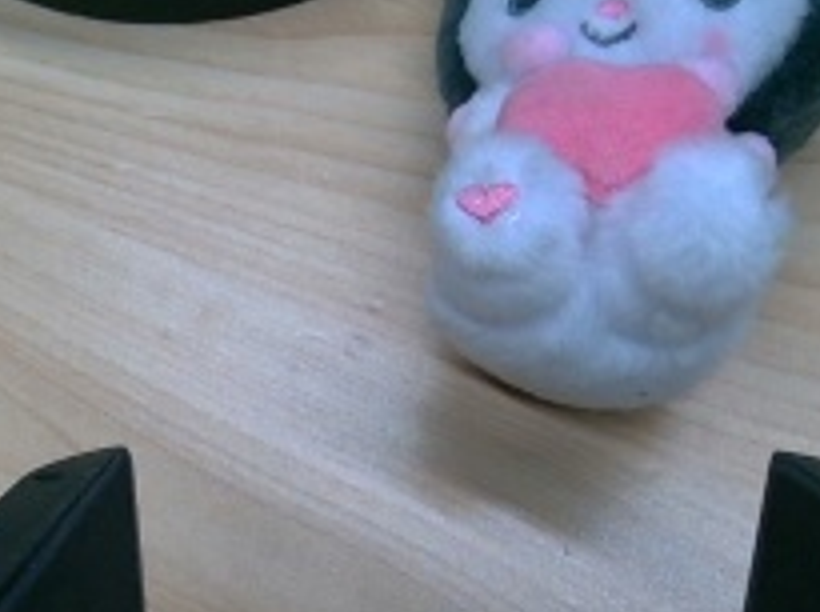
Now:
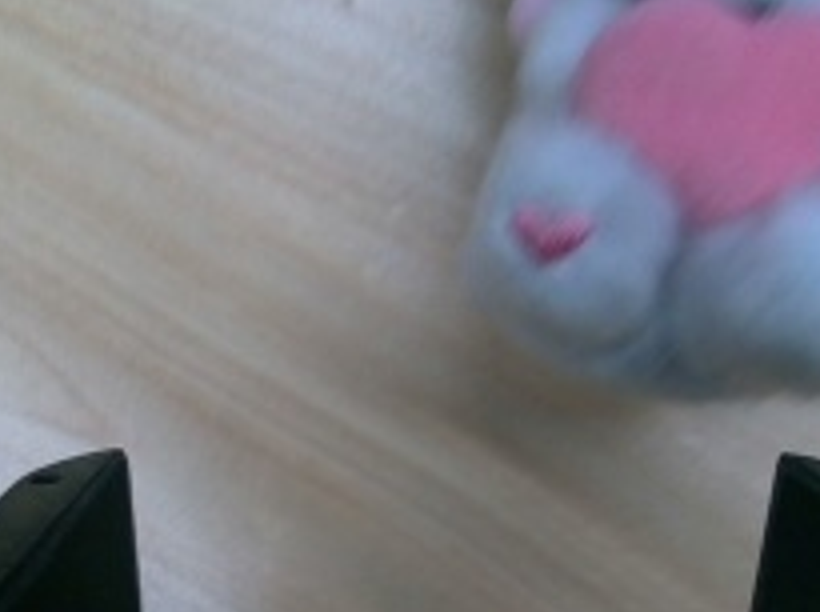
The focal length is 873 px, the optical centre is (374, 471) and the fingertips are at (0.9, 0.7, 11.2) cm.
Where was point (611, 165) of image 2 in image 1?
[527, 147]
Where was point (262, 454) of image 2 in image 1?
[256, 504]
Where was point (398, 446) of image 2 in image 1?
[383, 492]
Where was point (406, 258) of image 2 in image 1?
[382, 344]
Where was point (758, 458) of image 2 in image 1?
[720, 488]
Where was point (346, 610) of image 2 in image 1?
out of view
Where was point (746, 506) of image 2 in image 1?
[718, 530]
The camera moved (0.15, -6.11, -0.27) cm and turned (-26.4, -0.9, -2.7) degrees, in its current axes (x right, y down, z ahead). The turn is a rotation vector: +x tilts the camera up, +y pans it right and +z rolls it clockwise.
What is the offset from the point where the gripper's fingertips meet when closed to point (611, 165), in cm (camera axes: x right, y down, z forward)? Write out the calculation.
In image 1: (527, 147)
Lens distortion: small
Without the rotation = (527, 147) rotated by (26.4, 0.9, 2.7) degrees = (633, -447)
Parallax in y = -447 - 165 = -612 px
Pixels from centre = -447 - 471 = -918 px
Depth = (focal length * move down - pixels from centre * move ahead) / parallax = (873 * (-6.11) - (-918) * (-0.27)) / (-612) = (-5334.03 - 247.86) / (-612) = -5581.89 / (-612) = 9.1 cm
Right of the camera = (x - centre x) * depth / focal length = (611 - 374) * 9.1 / 873 = 2.5 cm
Down from the camera = (y - centre y) * depth / focal length = (165 - 471) * 9.1 / 873 = -3.2 cm
Offset = (right, down, depth) - fingertips = (2.5, -3.2, 9.1) - (0.9, 0.7, 11.2) = (1.6, -3.9, -2.1) cm
Between the fingers? no
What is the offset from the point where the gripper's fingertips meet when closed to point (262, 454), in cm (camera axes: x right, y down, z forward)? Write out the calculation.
In image 1: (256, 504)
Lens distortion: small
Without the rotation = (256, 504) rotated by (26.4, 0.9, 2.7) degrees = (268, 72)
Parallax in y = 72 - 454 = -382 px
Pixels from centre = 72 - 471 = -399 px
Depth = (focal length * move down - pixels from centre * move ahead) / parallax = (873 * (-6.11) - (-399) * (-0.27)) / (-382) = (-5334.03 - 107.73) / (-382) = -5441.76 / (-382) = 14.2 cm
Right of the camera = (x - centre x) * depth / focal length = (262 - 374) * 14.2 / 873 = -1.8 cm
Down from the camera = (y - centre y) * depth / focal length = (454 - 471) * 14.2 / 873 = -0.3 cm
Offset = (right, down, depth) - fingertips = (-1.8, -0.3, 14.2) - (0.9, 0.7, 11.2) = (-2.7, -1.0, 3.0) cm
Between the fingers? no
